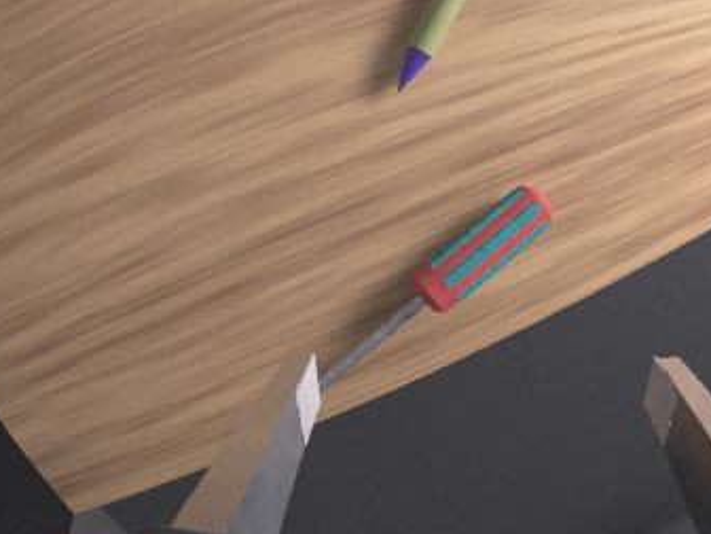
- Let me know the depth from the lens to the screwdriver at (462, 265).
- Roughly 0.193 m.
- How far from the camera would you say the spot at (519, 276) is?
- It's about 0.221 m away.
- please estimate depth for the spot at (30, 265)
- Depth: 0.183 m.
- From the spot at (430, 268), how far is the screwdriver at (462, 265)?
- Straight line: 0.012 m.
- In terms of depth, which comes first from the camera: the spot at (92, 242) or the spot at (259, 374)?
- The spot at (92, 242).
